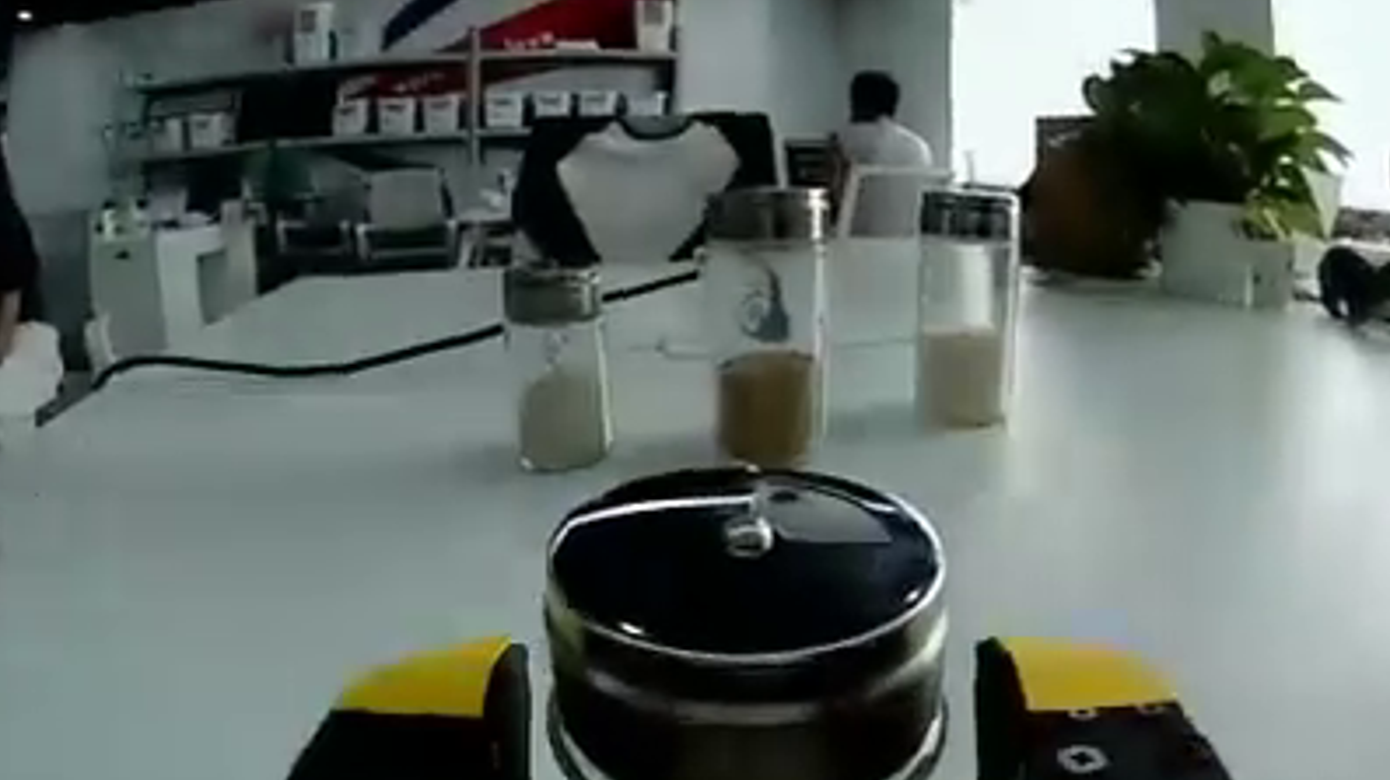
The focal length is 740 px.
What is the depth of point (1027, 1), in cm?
346.9
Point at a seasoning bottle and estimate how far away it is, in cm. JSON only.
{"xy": [551, 309], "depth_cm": 30.0}
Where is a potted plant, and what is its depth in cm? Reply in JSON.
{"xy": [1199, 152], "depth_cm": 79.0}
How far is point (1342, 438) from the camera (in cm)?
33.1
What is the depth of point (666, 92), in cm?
491.0
